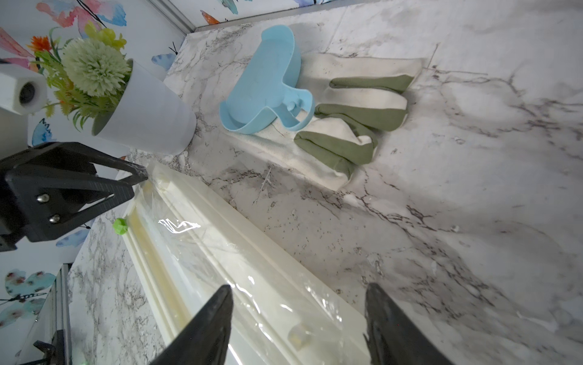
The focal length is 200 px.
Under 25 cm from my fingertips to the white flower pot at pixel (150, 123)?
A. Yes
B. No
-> B. No
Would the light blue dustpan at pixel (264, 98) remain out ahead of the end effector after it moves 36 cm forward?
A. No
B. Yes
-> A. No
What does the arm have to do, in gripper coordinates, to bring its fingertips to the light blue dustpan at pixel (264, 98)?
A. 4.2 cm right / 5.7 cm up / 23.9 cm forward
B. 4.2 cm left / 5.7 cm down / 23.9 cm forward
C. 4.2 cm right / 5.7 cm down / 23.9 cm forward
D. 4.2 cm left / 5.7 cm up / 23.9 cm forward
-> D. 4.2 cm left / 5.7 cm up / 23.9 cm forward
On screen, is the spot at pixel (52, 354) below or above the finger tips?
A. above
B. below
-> B. below
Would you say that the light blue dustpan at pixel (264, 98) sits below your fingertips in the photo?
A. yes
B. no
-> B. no
